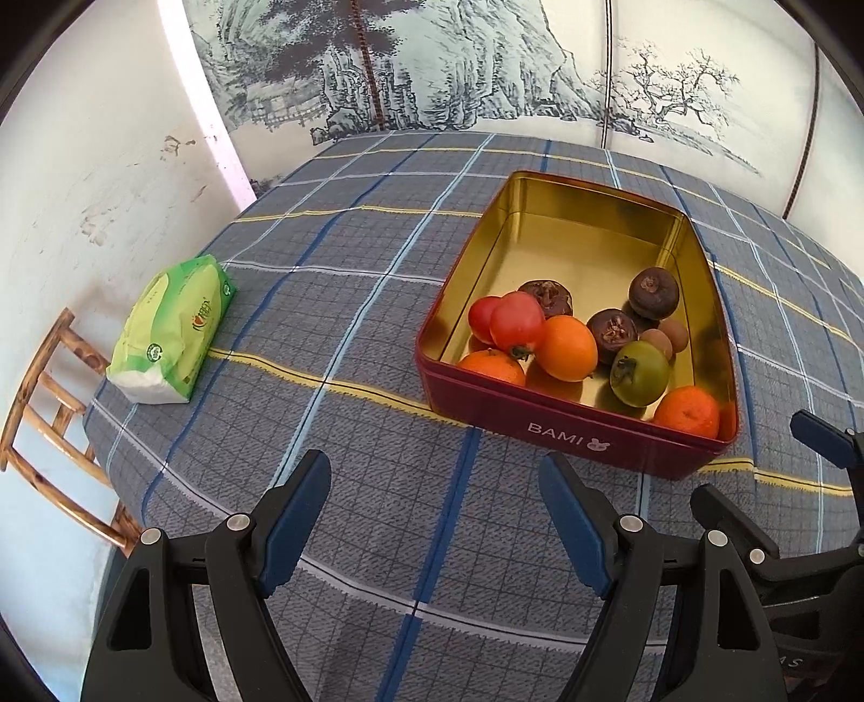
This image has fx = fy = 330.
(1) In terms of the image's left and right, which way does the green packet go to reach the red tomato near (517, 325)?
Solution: right
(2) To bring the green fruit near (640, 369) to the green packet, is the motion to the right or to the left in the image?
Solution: left
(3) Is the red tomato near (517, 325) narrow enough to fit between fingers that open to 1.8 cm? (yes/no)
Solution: no
